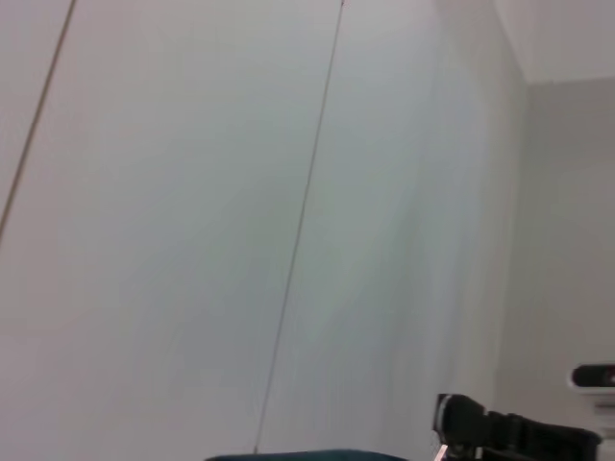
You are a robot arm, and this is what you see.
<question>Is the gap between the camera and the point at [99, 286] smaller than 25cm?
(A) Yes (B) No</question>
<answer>(B) No</answer>
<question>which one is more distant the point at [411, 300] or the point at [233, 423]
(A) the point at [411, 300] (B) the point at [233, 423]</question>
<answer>(A) the point at [411, 300]</answer>
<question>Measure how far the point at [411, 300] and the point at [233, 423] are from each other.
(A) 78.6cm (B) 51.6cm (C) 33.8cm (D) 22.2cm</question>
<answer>(B) 51.6cm</answer>
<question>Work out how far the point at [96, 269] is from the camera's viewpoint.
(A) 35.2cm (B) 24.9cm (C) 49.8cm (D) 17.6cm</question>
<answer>(C) 49.8cm</answer>
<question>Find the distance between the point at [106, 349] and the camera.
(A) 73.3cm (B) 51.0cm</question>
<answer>(B) 51.0cm</answer>
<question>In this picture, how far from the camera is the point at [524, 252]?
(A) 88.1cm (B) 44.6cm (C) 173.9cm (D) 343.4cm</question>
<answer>(C) 173.9cm</answer>
